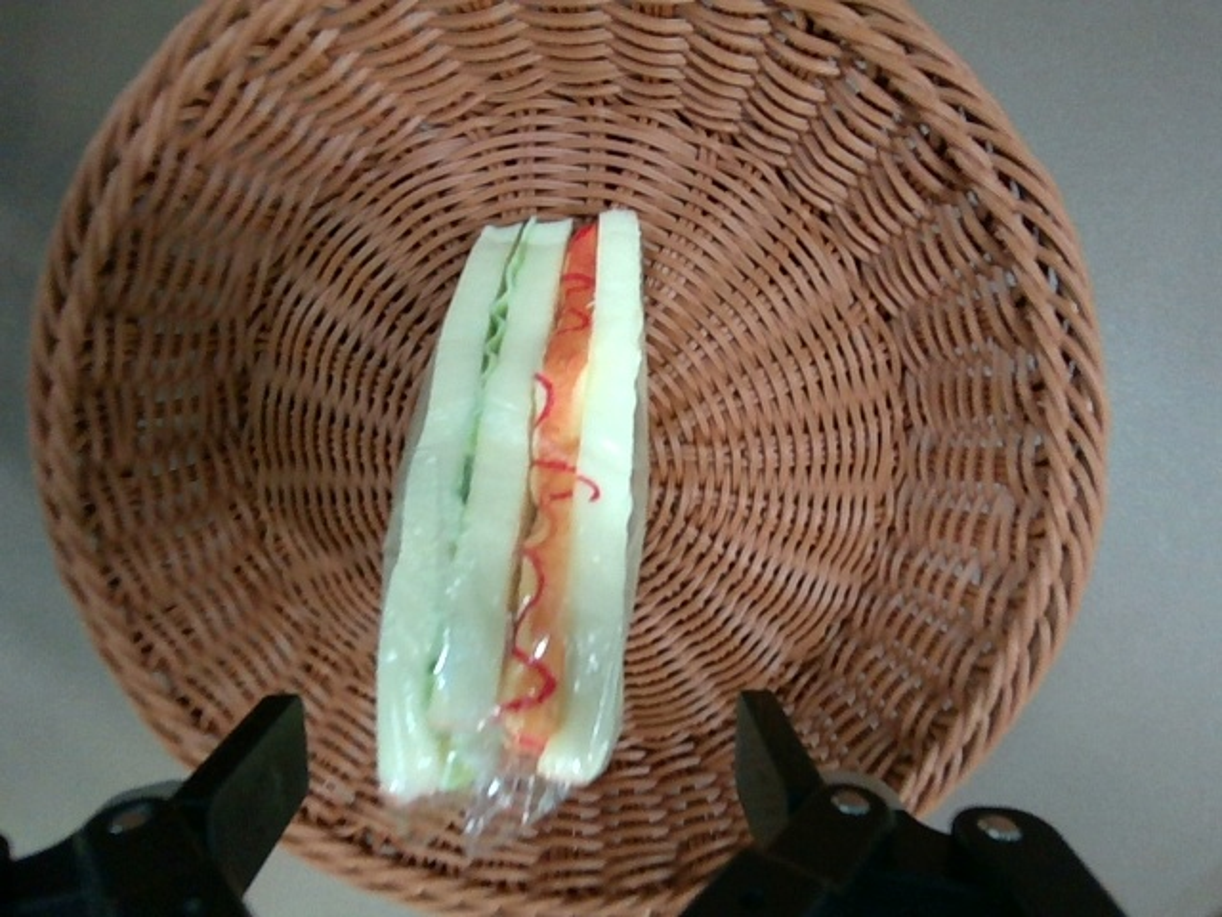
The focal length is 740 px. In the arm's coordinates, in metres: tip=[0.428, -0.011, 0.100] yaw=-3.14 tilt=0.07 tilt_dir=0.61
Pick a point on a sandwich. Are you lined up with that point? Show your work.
Sandwich: pixel (516, 574)
Spot straight below the gripper: (561, 705)
Gap right in the image ≈ -0.008 m
Gap up in the image ≈ 0.034 m
Image right, in the arm's axes = (cos(yaw), sin(yaw)) = (cos(-3.14), sin(-3.14)) = (-1.000, -0.002)
Image up, in the arm's axes = (-sin(yaw), cos(yaw)) = (0.002, -1.000)
Move = gap right × image right + gap up × image up = -0.008 × (-1.000, -0.002) + 0.034 × (0.002, -1.000) = (0.008, -0.034) m
New position = tip + move = (0.428, -0.011) + (0.008, -0.034) = (0.436, -0.045) m
Distance to move = √(0.008² + (-0.034)²) = 0.035 m
Lined up (within 0.02 m)? 0.035 ≥ 0.02, so no
